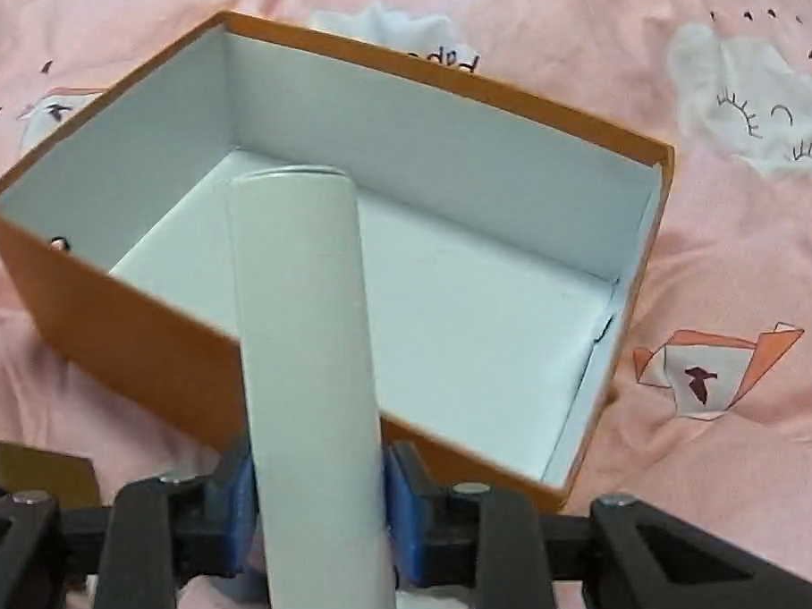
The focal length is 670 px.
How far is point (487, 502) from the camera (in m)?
0.09
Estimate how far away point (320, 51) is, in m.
0.40
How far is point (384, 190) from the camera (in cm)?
45.3
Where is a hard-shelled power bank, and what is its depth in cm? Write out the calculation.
Location: (306, 371)
Edges: (246, 403), (374, 389)
Size in the image = √((374 - 246)² + (403 - 389)²) = 129 px
True size ≈ 2.5 cm
Depth = focal length · true size / size in the image = 670 · 2.5 / 129 = 13.0 cm
